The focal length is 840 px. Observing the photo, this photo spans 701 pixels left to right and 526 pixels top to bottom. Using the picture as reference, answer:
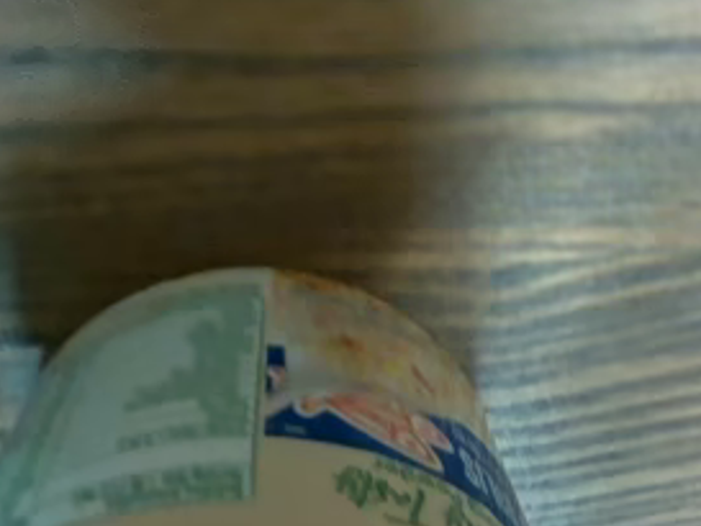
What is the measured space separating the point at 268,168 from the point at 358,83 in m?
0.016

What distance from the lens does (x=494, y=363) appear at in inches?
4.76

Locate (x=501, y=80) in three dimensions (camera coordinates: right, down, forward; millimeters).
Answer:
(19, -23, 105)

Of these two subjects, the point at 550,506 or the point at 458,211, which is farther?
the point at 550,506

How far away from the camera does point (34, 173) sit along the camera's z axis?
105mm

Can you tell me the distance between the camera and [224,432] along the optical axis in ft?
0.242

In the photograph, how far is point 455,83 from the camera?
0.344ft

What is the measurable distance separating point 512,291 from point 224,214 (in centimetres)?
4.1

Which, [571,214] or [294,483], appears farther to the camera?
[571,214]

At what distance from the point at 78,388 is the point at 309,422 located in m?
0.029

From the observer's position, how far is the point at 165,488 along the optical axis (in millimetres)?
67

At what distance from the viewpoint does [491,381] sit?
0.122m

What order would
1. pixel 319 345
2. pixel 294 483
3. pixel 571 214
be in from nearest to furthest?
pixel 294 483 → pixel 319 345 → pixel 571 214

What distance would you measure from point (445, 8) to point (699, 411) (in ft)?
0.237

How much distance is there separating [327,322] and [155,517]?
0.038 metres

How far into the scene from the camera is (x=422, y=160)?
0.108m

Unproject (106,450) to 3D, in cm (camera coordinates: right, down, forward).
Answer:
(-2.2, 1.7, 7.4)

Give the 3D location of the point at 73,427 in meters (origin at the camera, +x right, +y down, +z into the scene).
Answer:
(-0.028, 0.016, 0.081)

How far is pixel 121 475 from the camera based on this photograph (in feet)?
0.230

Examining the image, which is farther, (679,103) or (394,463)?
(679,103)

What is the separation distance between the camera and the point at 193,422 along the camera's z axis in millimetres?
76

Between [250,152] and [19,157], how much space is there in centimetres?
2.9

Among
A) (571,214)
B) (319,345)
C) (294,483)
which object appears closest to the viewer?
(294,483)
